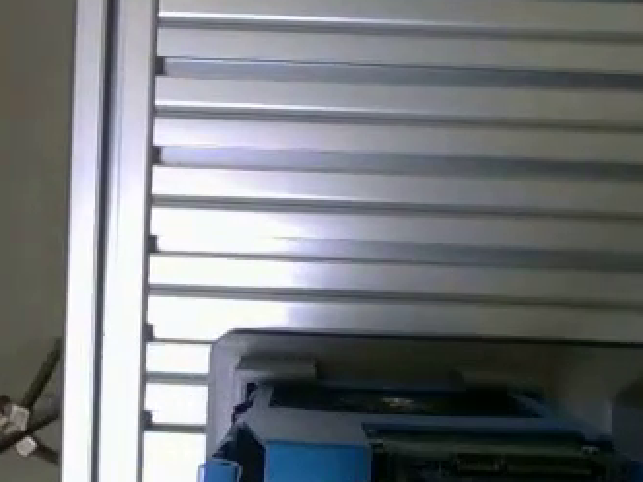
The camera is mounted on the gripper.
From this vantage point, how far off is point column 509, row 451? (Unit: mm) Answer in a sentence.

In camera coordinates, point column 509, row 451 has a depth of 197 mm.

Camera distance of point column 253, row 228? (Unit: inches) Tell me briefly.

The depth of point column 253, row 228 is 13.6 in.

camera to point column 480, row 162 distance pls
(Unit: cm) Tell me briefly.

The depth of point column 480, row 162 is 34.9 cm.

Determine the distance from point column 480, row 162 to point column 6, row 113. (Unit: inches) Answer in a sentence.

A straight line from point column 480, row 162 to point column 6, row 113 would be 38.9 in long.

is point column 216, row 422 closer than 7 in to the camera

No

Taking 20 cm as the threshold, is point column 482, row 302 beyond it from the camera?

Yes

